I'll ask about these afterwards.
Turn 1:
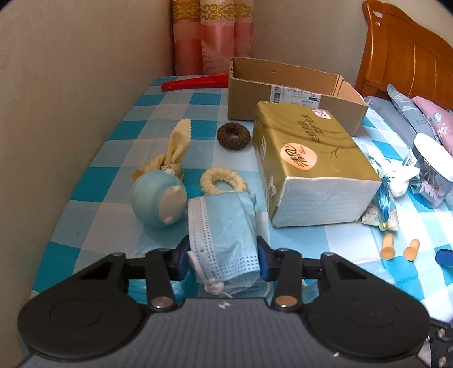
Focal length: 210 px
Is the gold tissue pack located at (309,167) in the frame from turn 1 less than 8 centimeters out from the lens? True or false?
false
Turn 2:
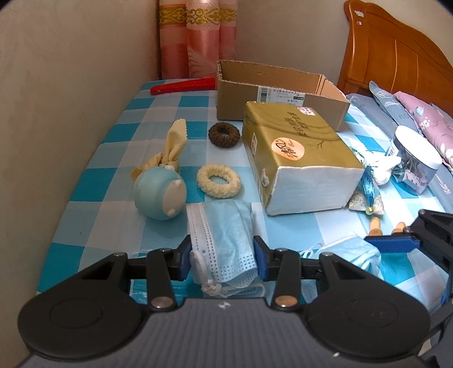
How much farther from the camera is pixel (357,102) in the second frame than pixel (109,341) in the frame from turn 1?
82.8 centimeters
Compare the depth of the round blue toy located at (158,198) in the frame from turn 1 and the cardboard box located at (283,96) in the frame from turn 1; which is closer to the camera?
the round blue toy
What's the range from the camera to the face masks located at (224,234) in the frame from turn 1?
approx. 13.0 centimeters
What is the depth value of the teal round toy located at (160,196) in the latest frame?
approx. 16.0 centimeters
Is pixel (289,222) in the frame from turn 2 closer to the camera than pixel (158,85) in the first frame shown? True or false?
true
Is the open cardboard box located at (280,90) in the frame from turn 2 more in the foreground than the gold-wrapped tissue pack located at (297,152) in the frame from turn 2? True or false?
false
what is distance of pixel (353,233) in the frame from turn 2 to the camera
approx. 18.5 centimeters
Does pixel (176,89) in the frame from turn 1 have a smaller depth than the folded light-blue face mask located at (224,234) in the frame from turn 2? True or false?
false
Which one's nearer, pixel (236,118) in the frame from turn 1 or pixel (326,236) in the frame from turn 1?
pixel (326,236) in the frame from turn 1
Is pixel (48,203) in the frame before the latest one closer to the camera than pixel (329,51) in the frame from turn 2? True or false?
true
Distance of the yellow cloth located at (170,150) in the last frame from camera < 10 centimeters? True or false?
false
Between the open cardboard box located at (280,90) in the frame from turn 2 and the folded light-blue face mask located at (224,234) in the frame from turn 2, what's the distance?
approx. 24.5 centimeters
